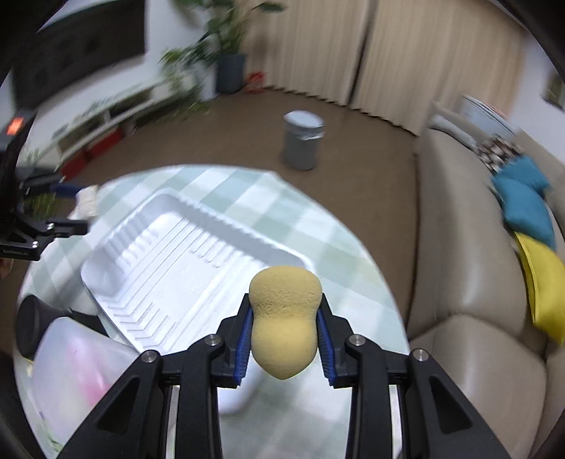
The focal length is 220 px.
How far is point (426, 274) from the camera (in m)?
0.65
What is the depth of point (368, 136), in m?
1.61
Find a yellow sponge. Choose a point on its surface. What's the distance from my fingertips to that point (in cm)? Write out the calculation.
Where the fingertips would meet: pixel (284, 304), depth ≈ 12.9 cm
Yellow sponge: pixel (284, 318), depth ≈ 9.0 cm
Ahead = object depth - fingertip depth = 9.0 - 12.9 = -3.9 cm
Right of the fingertips ≈ 0.0 cm
Down from the fingertips ≈ -0.5 cm
Distance = √(ahead² + right² + down²) = √((-3.9)² + 0.0² + (-0.5)²) = 3.9 cm
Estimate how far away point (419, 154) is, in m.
1.30
